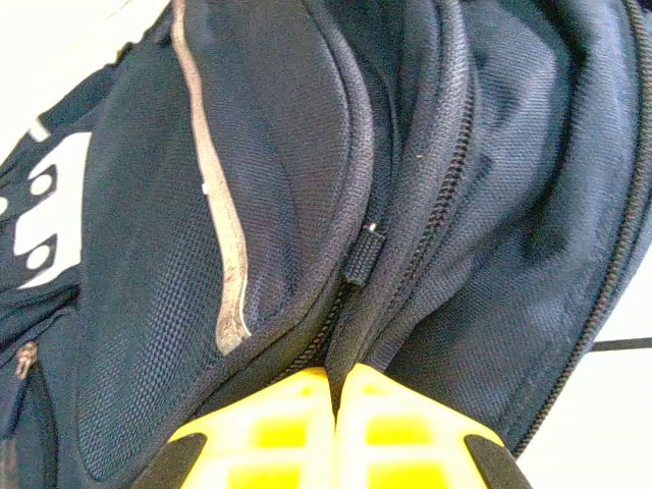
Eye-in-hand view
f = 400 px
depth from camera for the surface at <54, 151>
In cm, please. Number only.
25.0
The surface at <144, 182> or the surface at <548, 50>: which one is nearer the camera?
surface at <548, 50>
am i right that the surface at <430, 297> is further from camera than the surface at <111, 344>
no
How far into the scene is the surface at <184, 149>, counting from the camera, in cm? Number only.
14.3
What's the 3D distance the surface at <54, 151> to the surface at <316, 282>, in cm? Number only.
24.2
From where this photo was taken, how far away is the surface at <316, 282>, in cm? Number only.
8.9
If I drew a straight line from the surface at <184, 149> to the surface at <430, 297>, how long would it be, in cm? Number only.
9.9
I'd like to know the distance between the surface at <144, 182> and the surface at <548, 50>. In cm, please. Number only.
14.5
